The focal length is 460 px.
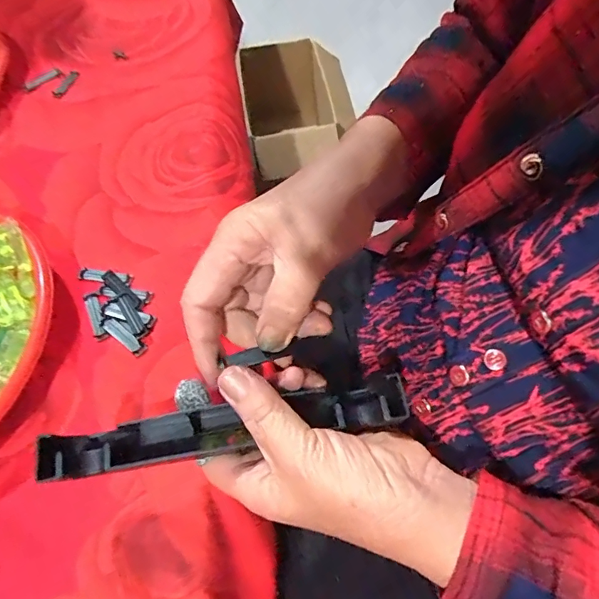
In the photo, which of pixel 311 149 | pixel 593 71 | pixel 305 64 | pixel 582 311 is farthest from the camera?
pixel 305 64

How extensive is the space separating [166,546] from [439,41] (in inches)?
15.18

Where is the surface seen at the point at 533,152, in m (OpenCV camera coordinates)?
(0.111, -0.070, 0.219)

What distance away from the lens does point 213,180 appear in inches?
16.87

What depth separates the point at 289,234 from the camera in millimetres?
230

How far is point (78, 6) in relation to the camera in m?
0.564

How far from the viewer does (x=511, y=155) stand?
9.12 inches

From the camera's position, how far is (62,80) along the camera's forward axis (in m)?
0.505

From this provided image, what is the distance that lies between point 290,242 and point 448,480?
14.5 cm

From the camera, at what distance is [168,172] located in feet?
1.411

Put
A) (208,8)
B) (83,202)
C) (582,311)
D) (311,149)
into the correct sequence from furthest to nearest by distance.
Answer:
1. (311,149)
2. (208,8)
3. (83,202)
4. (582,311)

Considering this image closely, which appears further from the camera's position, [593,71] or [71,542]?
[71,542]

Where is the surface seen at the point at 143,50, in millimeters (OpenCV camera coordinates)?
(-176, -282, 522)

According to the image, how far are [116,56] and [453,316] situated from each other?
18.47 inches

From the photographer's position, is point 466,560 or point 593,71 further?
point 466,560

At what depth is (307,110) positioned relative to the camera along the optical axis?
4.123ft

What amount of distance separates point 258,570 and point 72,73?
20.50 inches

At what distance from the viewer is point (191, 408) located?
27.5 centimetres

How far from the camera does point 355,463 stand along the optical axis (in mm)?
218

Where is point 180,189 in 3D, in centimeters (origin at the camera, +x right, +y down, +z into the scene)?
(-10.9, -10.1, 42.2)

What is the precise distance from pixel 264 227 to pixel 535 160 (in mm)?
134

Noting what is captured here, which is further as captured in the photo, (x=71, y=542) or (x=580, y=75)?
(x=71, y=542)

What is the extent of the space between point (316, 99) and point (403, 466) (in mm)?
1185
